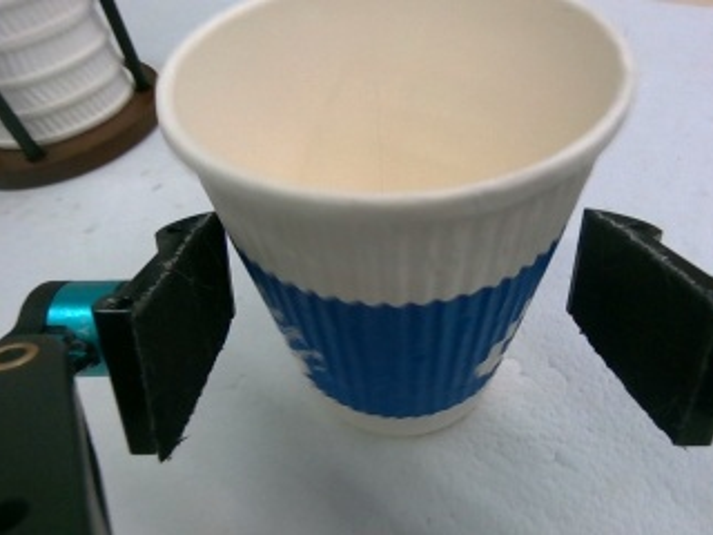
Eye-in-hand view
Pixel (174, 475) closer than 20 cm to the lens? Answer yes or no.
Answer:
Yes.
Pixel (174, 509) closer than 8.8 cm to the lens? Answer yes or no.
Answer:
No.
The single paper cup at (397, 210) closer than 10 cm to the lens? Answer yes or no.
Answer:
Yes.
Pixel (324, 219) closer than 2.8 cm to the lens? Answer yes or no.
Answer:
No.
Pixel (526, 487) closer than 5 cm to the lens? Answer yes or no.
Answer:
No.
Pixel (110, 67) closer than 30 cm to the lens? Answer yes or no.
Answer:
Yes.
